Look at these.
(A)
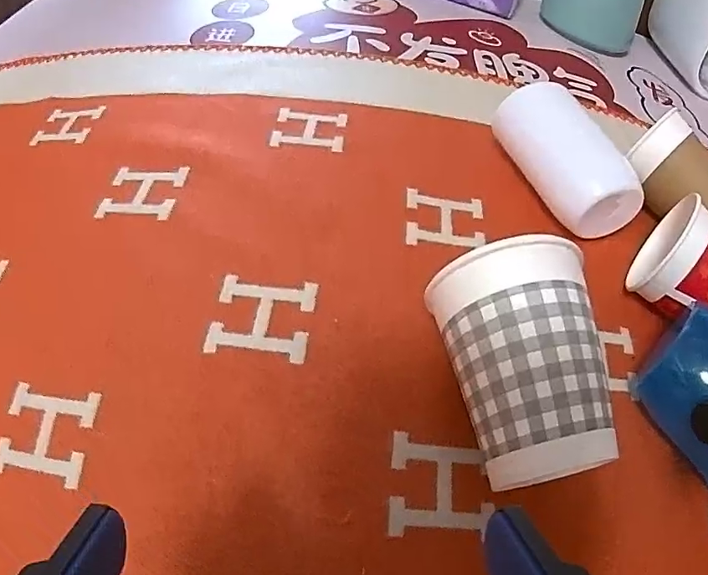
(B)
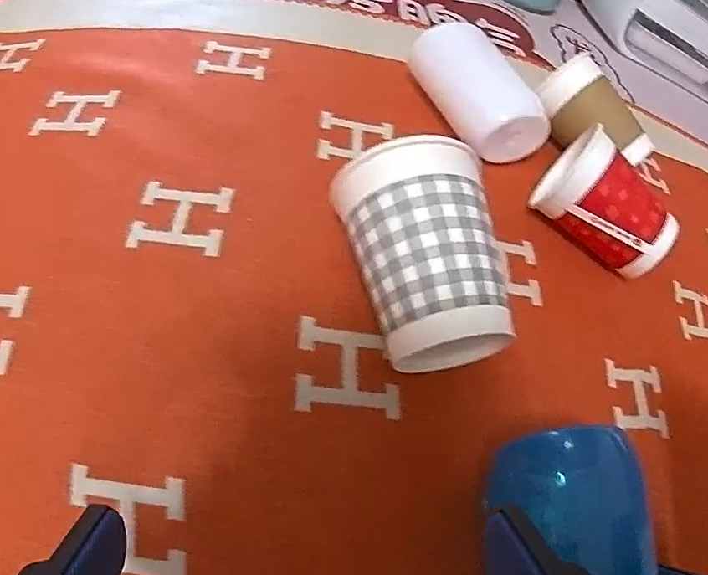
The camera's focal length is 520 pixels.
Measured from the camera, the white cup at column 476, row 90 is 358mm away.
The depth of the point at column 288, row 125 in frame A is 390mm.
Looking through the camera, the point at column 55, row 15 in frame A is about 542mm away.
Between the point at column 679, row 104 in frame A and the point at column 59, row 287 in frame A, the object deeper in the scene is the point at column 679, row 104 in frame A.
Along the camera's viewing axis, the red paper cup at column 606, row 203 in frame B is 317mm out.
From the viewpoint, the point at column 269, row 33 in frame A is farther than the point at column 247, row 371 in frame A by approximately 245mm.
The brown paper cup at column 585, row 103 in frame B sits 381mm from the camera.
